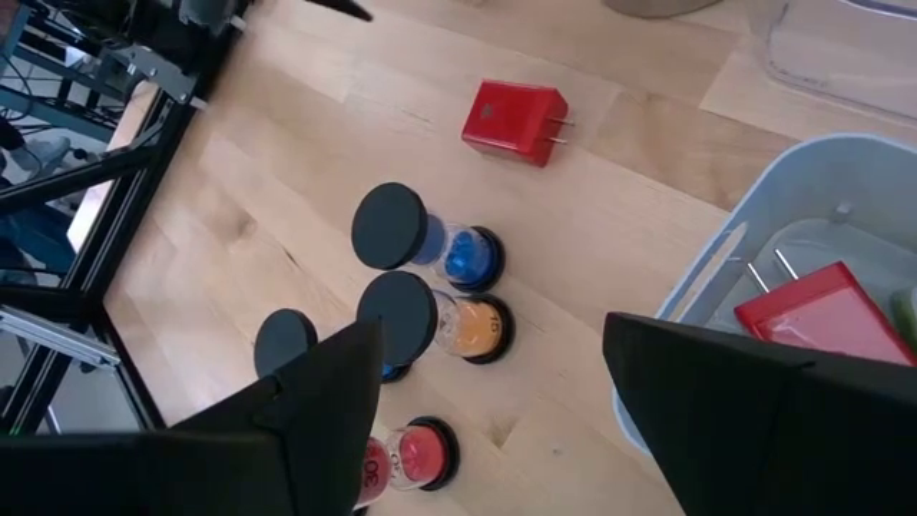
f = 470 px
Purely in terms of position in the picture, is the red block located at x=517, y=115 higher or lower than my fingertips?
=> higher
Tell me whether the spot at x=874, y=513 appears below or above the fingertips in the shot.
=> below
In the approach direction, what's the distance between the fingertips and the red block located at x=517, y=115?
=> 0.213 m
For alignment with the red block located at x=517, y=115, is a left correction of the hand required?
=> no
